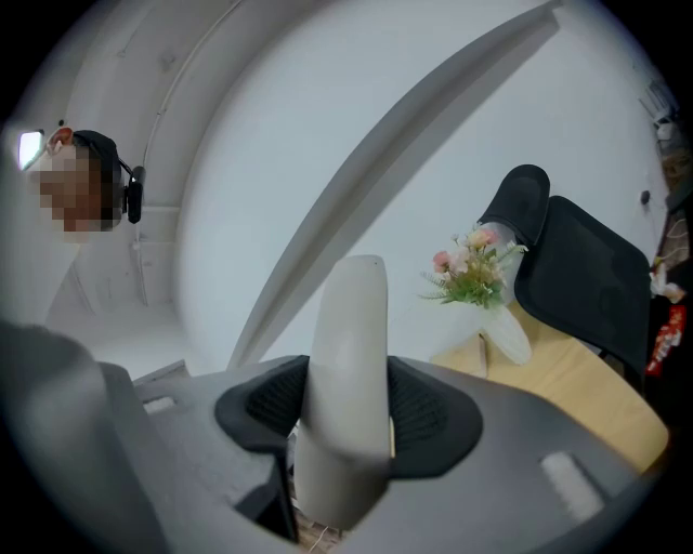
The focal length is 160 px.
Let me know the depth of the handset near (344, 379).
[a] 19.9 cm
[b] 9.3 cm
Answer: [b]
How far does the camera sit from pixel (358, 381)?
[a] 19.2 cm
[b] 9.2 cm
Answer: [b]
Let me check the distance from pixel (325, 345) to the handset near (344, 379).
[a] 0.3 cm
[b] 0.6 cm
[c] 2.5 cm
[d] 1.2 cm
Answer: [c]
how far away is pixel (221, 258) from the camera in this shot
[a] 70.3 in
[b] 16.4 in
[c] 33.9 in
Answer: [c]
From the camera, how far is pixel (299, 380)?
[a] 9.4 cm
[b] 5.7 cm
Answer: [a]
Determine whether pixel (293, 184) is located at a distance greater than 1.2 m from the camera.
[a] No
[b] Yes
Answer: [a]
